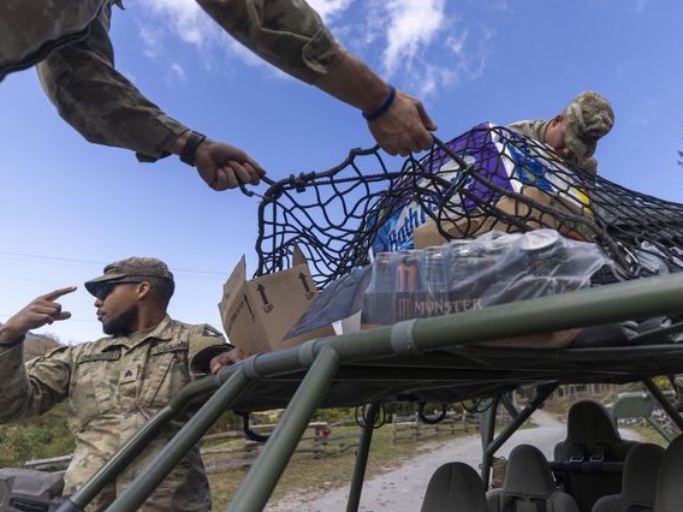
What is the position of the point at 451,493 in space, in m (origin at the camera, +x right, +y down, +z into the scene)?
(0.50, 1.07, 2.61)

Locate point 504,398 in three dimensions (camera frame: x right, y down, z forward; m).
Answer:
(1.23, 1.07, 4.32)

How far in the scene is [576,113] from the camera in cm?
277

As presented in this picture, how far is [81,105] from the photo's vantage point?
233cm

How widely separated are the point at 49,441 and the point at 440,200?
19338 millimetres

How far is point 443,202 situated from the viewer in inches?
80.7

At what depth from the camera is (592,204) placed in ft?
6.92

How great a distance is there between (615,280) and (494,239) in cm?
32

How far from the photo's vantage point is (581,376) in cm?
250

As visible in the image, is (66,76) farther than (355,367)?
Yes

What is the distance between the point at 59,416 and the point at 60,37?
19.3 m

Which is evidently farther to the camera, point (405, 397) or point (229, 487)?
point (229, 487)

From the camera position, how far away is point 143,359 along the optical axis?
3.04m

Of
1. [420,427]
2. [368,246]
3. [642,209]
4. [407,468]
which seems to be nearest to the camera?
[642,209]

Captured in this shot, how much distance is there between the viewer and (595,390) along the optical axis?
2847 centimetres

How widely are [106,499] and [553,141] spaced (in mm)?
2757

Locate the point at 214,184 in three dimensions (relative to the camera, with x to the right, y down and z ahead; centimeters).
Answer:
(-49, -28, 233)

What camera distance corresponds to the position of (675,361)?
1.55m

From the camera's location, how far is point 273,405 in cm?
272

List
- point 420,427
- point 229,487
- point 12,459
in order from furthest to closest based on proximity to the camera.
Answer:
point 420,427 > point 12,459 > point 229,487

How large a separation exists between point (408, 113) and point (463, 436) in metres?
21.9

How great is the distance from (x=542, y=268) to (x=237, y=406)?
5.33 feet

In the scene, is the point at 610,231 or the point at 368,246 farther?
the point at 368,246
